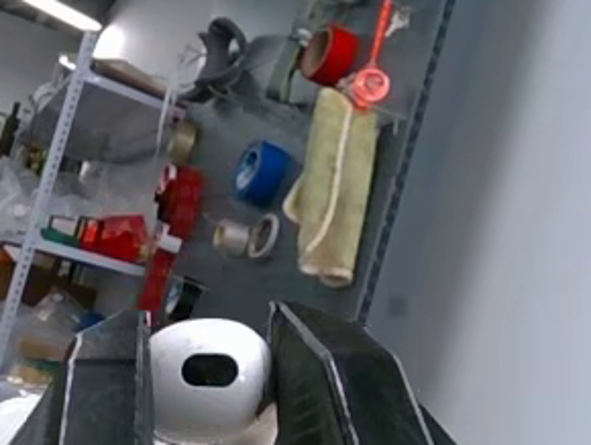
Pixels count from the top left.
farther from lens, the spot at pixel <327, 327> or the spot at pixel <428, 109>	the spot at pixel <428, 109>
point-to-point distance the spot at pixel <327, 327>–the spot at pixel <143, 392>	2.5 cm
the spot at pixel <143, 392> depth value	7.3 cm
camera depth of the spot at pixel <227, 403>	9.5 cm
